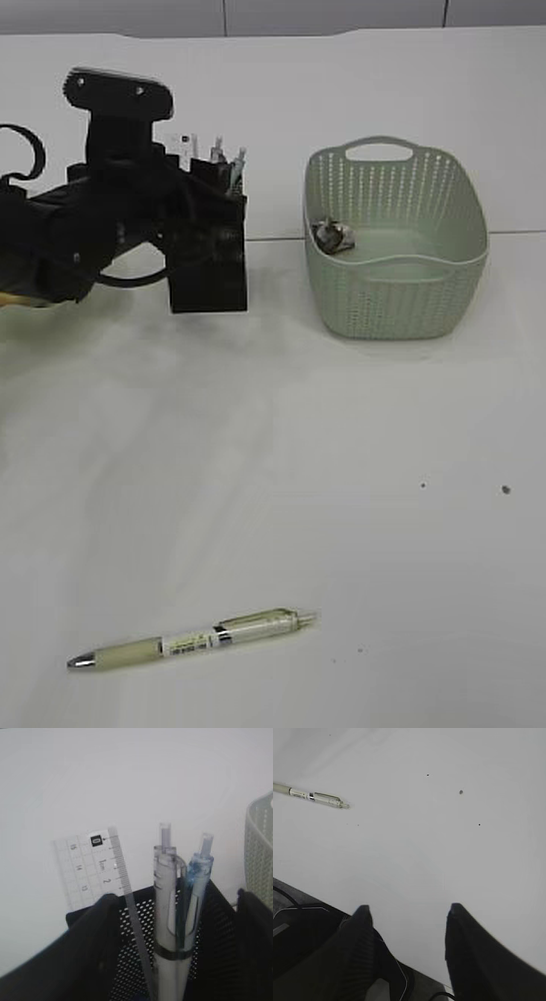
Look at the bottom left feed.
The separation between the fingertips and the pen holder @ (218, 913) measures 4.7 centimeters.
